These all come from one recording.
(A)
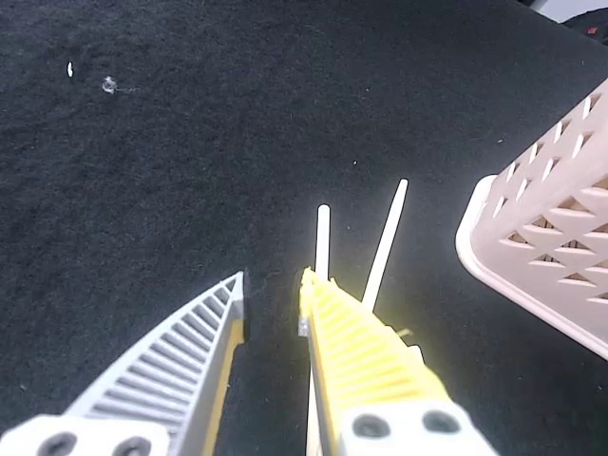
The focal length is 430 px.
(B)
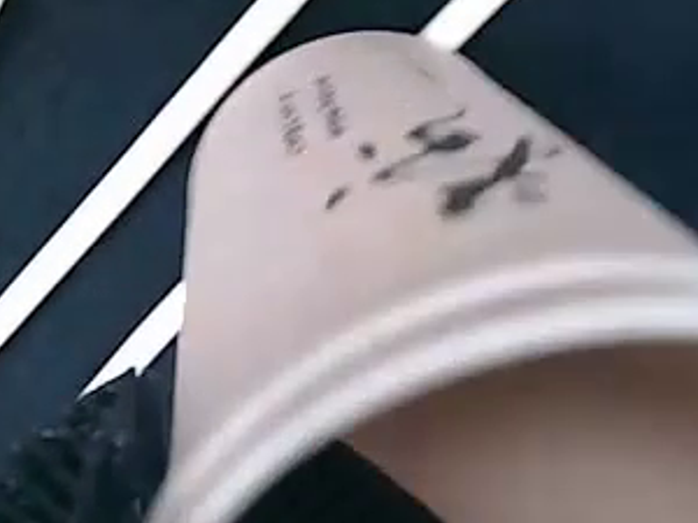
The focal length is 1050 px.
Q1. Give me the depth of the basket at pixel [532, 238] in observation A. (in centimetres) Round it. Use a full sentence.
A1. The basket at pixel [532, 238] in observation A has a depth from the camera of 19 centimetres.

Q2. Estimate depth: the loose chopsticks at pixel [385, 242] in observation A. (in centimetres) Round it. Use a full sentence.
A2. The loose chopsticks at pixel [385, 242] in observation A is at a depth of 22 centimetres.

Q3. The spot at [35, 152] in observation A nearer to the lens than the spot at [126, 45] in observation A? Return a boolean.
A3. true

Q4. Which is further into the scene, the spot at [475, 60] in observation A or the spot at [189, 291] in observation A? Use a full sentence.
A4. Depth comparison of the spot at [475, 60] in observation A and the spot at [189, 291] in observation A: the farther is the spot at [475, 60] in observation A.

